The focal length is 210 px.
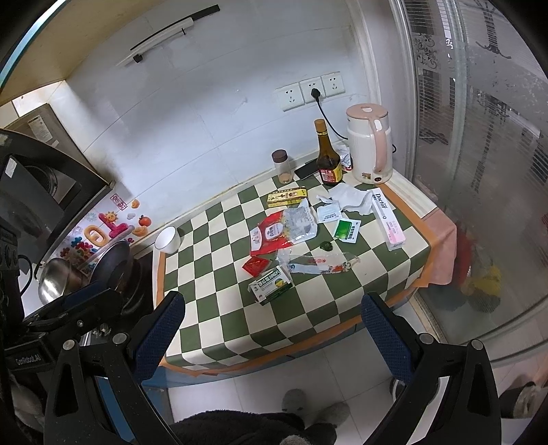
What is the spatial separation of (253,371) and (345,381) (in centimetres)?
54.1

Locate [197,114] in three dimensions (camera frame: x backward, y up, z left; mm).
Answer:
(-588, 391, 244)

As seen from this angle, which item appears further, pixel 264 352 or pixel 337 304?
pixel 264 352

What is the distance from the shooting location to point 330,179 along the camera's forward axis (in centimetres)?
68.6

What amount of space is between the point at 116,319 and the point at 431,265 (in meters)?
1.14

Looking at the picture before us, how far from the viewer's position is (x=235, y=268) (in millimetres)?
636

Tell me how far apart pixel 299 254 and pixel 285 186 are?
31.5 centimetres

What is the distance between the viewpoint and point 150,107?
20.02 inches

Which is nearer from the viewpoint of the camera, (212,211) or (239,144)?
(239,144)

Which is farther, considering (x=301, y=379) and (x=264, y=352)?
(x=301, y=379)

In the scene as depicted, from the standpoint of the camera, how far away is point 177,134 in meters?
0.61

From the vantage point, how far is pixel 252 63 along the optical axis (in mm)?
514

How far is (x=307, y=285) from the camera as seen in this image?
1.711 ft

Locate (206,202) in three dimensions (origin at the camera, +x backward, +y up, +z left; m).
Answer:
(-0.833, 0.125, 0.270)

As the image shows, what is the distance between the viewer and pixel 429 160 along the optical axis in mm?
559

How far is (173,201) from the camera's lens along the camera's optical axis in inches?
30.84

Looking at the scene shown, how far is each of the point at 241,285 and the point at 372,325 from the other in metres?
0.52
